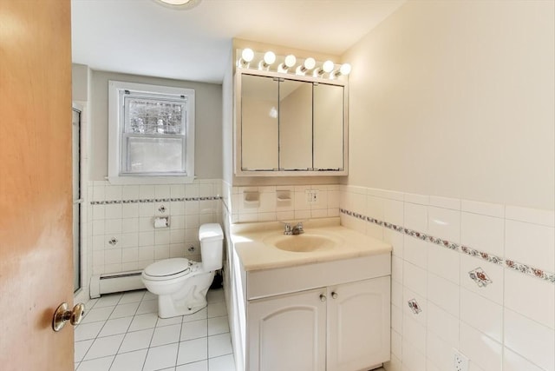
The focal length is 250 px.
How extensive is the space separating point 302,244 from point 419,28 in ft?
4.73

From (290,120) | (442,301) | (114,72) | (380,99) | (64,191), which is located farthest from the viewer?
(114,72)

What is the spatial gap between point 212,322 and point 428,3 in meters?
2.55

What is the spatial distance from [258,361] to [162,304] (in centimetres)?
124

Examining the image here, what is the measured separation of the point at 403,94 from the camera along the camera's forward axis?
1414 mm

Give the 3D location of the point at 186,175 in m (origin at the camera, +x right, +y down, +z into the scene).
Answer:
(-0.96, -0.11, 2.67)

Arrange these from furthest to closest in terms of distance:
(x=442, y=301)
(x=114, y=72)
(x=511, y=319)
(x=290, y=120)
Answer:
(x=114, y=72) → (x=290, y=120) → (x=442, y=301) → (x=511, y=319)

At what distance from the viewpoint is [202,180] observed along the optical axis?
273 centimetres

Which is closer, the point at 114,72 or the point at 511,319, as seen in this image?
the point at 511,319

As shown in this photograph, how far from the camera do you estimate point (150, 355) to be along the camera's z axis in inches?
67.4

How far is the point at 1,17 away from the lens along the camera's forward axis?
1.47 ft

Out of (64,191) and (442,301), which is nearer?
(64,191)

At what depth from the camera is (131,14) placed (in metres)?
1.52

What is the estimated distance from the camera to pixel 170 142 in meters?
2.65

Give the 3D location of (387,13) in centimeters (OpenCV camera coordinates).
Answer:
(65, -101, 149)

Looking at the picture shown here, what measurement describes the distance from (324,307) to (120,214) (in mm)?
2169

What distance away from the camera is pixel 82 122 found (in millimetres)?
2285

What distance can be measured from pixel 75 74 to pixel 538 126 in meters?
3.08

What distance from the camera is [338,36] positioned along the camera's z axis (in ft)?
5.75

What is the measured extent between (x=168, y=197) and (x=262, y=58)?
1.67 m

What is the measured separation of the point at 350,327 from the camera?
4.71ft

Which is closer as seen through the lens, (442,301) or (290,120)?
(442,301)

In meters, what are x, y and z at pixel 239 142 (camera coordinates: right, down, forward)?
(-0.26, -0.29, 1.74)
